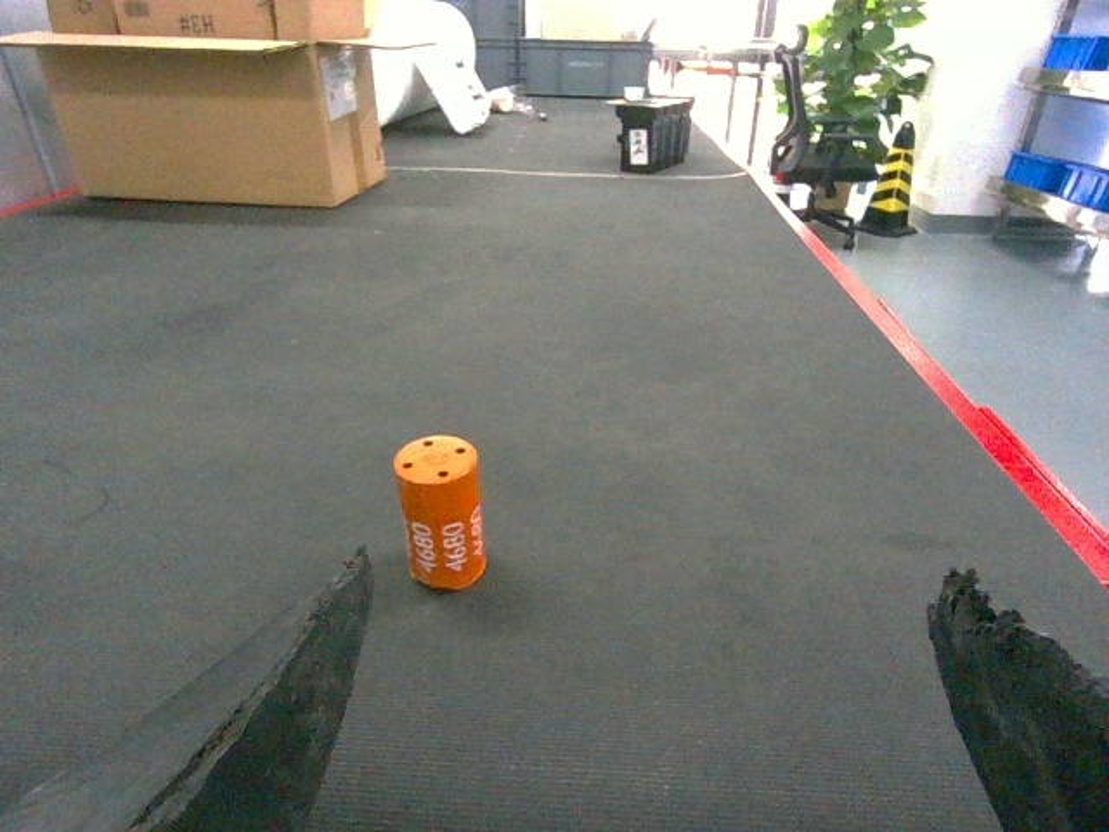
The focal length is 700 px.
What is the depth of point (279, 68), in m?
1.053
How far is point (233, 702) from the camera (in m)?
0.071
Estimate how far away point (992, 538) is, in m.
0.456
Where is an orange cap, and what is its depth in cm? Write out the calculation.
Position in the image: (434, 467)
Edges: (433, 435), (445, 587)
Span in pixels = sqrt((445 - 433)**2 + (587 - 435)**2) = 152 px
Actual span ~ 8.7 cm
Depth = focal length * actual span / span in pixels = 700 * 8.7 / 152 = 40.1 cm
